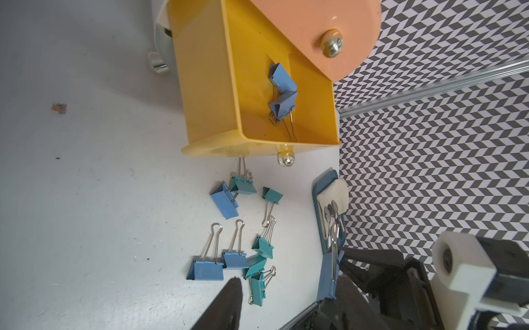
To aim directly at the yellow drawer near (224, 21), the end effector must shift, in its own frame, up.
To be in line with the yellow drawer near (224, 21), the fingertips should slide 3.8 centimetres to the left.
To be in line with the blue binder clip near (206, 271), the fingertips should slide 11.1 centimetres to the left.
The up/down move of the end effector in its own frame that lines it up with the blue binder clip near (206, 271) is 15.8 centimetres down.
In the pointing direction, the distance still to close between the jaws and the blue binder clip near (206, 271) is 12.7 centimetres.
